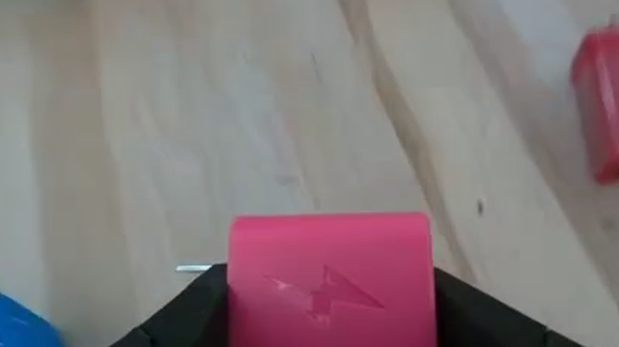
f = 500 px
[INFO] true distance the surface at (2,82) to the surface at (501,240): 11.2 in.
[INFO] true distance the surface at (461,243) to the surface at (323,341): 5.2 in.
[INFO] true distance the surface at (115,254) to the surface at (533,25): 8.7 in.
[INFO] depth diff the surface at (501,240) - the surface at (323,341): 4.5 in.
[INFO] lens-to-surface at (533,25) distance: 9.3 in.
[INFO] lens-to-surface at (115,254) distance: 9.0 in.
